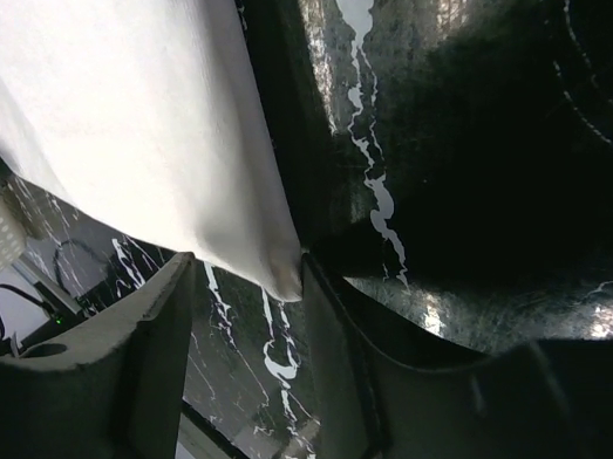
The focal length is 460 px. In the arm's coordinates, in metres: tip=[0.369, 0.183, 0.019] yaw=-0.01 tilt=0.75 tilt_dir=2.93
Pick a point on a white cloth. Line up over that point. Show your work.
White cloth: pixel (86, 36)
Where the gripper would land: (247, 260)
Gap right in the image: about -0.058 m
Gap up in the image: about 0.060 m
Image right, in the arm's axes = (cos(yaw), sin(yaw)) = (cos(-0.01), sin(-0.01)) = (1.000, -0.010)
Image up, in the arm's axes = (-sin(yaw), cos(yaw)) = (0.010, 1.000)
Move = gap right * image right + gap up * image up = -0.058 * (1.000, -0.010) + 0.060 * (0.010, 1.000) = (-0.057, 0.061) m
New position = tip + move = (0.369, 0.183) + (-0.057, 0.061) = (0.312, 0.244) m
Distance to move = sqrt((-0.057)^2 + 0.061^2) = 0.083 m
Lined up before the move (within 0.02 m)? 0.083 >= 0.02, so no
